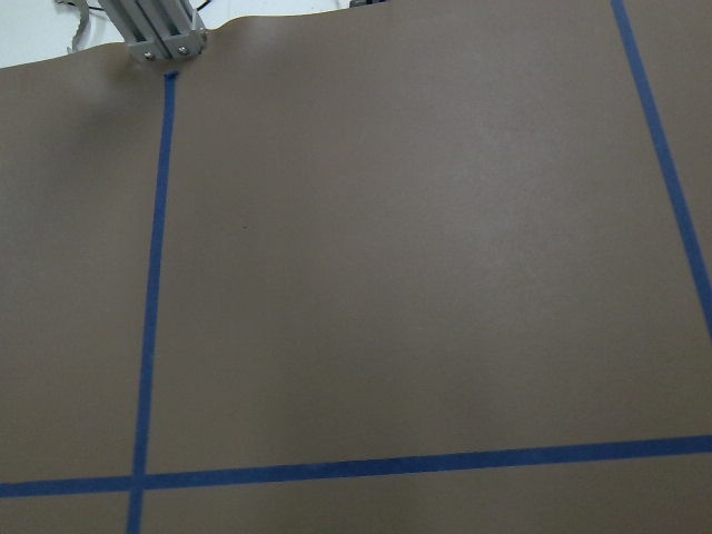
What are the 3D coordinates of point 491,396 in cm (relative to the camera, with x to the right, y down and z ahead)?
(9.0, 8.7, 34.1)

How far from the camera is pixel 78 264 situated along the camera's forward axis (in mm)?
424

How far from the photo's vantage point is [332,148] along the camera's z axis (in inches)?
16.85

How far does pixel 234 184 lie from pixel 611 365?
0.315 meters

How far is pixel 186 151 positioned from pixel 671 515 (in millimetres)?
442

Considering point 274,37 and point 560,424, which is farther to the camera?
point 274,37

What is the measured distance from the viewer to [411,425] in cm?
34.3

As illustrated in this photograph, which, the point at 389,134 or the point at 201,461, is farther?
the point at 389,134

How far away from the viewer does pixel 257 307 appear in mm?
388

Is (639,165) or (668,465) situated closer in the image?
(668,465)

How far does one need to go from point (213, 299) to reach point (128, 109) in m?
0.214

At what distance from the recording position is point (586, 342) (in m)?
0.345

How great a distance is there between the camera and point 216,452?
355mm

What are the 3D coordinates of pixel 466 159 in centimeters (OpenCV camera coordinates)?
(8.7, -8.4, 40.6)

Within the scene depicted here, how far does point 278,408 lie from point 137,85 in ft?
1.096

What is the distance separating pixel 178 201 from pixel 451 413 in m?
0.276

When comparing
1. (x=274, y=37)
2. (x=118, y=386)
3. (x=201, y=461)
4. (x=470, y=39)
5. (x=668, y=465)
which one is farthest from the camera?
(x=274, y=37)

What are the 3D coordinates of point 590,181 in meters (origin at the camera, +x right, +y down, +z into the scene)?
(0.176, -0.063, 0.385)

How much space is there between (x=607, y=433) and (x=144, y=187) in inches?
15.78

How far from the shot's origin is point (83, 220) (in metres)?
0.438

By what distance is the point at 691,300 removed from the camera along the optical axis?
345mm

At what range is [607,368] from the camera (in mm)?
337

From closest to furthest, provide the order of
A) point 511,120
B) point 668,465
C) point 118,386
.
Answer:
point 668,465
point 118,386
point 511,120
